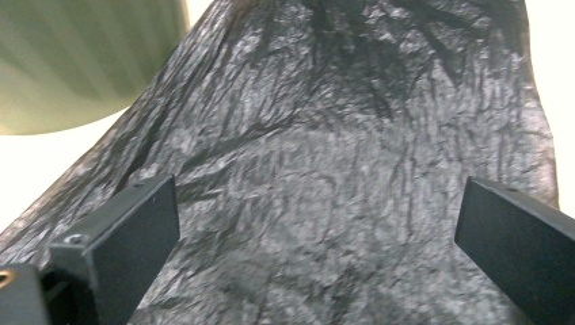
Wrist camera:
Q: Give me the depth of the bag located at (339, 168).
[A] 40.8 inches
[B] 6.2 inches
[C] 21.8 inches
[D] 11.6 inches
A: B
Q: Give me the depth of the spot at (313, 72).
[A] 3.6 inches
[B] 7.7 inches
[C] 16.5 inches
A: B
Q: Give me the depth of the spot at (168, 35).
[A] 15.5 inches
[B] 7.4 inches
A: B
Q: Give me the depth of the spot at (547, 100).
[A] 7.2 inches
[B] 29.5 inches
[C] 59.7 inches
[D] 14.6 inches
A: A
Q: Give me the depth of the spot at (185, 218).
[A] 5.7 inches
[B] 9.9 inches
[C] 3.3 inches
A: A
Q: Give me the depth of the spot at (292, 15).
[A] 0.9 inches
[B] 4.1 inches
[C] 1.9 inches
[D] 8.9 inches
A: D
